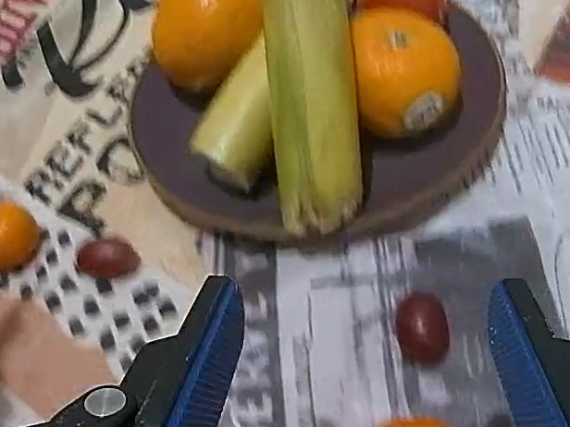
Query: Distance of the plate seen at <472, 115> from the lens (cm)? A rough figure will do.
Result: 27 centimetres
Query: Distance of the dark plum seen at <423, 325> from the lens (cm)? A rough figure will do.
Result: 20 centimetres
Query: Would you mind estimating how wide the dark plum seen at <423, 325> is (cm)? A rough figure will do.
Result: 2 centimetres
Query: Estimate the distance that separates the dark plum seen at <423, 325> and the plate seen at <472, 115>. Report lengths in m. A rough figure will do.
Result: 0.11 metres
